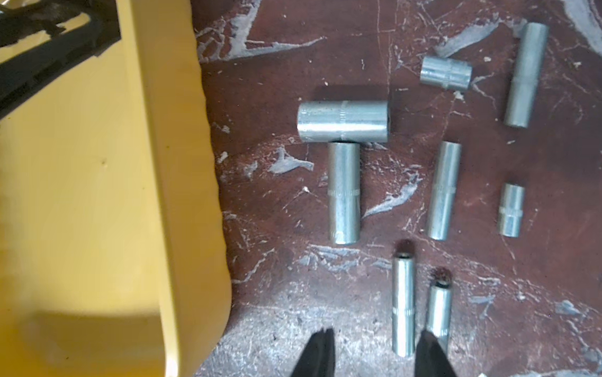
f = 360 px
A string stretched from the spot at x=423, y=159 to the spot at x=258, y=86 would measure 101 millimetres.
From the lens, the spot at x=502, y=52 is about 161 millimetres away.
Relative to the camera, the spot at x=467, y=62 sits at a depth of 167 millimetres.
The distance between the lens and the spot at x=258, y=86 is 207 millimetres.
